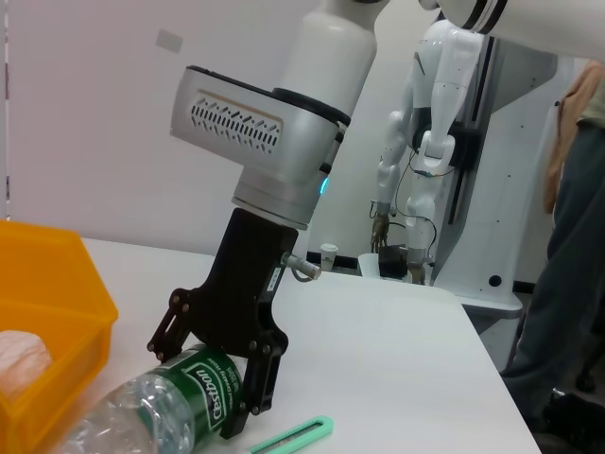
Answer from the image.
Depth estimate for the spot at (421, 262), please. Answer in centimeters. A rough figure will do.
184 cm
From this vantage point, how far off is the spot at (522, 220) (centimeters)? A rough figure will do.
191 cm
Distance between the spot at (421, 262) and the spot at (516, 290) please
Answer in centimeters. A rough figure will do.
99 cm
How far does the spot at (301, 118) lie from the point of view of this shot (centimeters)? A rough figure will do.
34 cm
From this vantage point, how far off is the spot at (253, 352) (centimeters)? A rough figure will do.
38 cm
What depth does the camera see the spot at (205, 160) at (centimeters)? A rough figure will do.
74 cm
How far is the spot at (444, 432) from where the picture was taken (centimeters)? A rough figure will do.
45 cm
